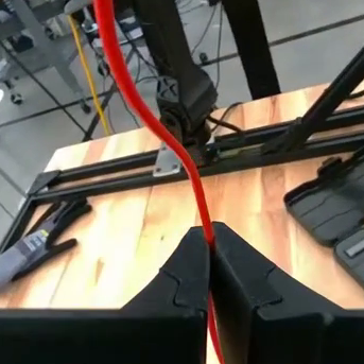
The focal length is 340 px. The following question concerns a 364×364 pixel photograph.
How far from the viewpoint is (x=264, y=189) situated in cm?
50.6

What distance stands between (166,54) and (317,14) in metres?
2.46

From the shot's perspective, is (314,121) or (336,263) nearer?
(336,263)

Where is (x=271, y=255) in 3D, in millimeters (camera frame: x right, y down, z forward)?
(112, 91, 429)

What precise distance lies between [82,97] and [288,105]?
2.56 meters

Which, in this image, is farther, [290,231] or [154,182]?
[154,182]

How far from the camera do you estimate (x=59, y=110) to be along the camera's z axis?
10.320 ft

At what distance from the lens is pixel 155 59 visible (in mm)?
443

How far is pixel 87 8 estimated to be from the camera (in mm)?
837

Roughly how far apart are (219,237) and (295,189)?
0.39 metres

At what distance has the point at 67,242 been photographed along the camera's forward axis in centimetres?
57.8

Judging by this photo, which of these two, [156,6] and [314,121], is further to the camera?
[314,121]

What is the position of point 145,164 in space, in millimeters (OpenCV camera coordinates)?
(-68, -34, 645)

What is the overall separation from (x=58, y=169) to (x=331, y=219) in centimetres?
55.0

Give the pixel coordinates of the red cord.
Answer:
(152, 116)

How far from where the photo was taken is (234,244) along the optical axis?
8.9 centimetres

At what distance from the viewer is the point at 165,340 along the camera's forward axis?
3.4cm

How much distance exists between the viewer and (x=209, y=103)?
50.0 centimetres
